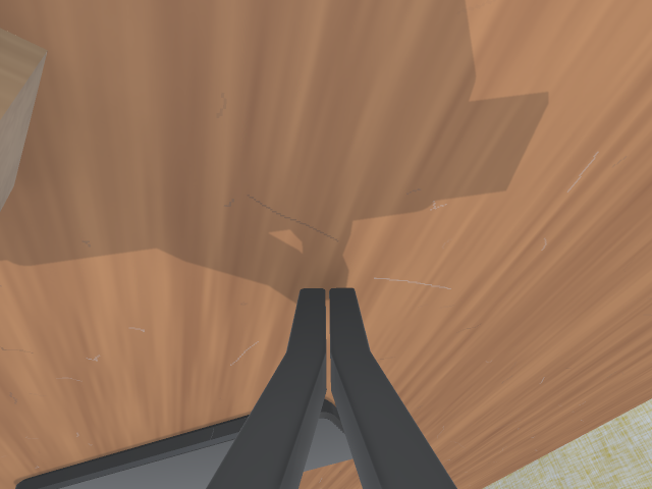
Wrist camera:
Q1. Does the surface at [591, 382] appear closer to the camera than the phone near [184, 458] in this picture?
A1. no

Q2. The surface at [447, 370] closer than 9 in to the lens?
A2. yes

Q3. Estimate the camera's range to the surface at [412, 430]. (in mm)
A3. 73 mm

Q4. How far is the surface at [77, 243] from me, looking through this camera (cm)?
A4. 9.1 cm

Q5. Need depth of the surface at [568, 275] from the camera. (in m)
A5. 0.132 m

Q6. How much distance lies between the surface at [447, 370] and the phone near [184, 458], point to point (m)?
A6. 0.118 m

